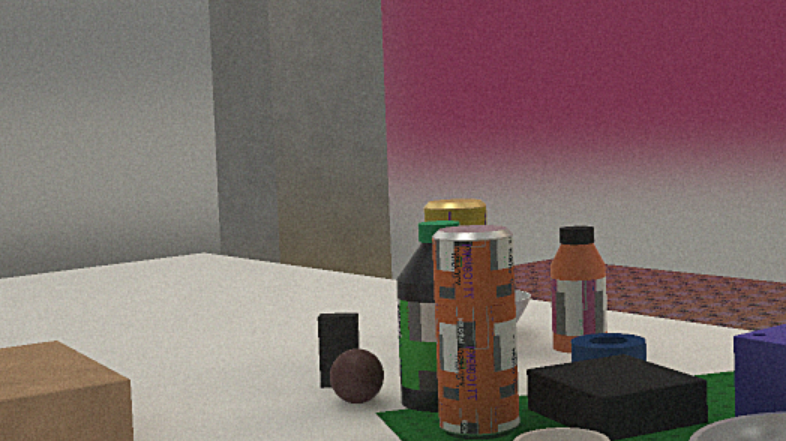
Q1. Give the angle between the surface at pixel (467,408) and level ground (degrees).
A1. 90 degrees

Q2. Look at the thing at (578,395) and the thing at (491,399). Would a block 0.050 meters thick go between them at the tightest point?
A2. No

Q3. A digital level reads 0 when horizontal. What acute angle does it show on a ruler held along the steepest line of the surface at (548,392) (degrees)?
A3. 90 degrees

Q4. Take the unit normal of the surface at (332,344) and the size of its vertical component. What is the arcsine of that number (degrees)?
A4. 0 degrees

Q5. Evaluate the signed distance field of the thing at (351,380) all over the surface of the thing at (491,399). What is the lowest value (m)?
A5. 0.076 meters

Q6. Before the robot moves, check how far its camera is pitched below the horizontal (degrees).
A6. 6 degrees

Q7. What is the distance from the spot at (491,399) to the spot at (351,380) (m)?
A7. 0.133 meters

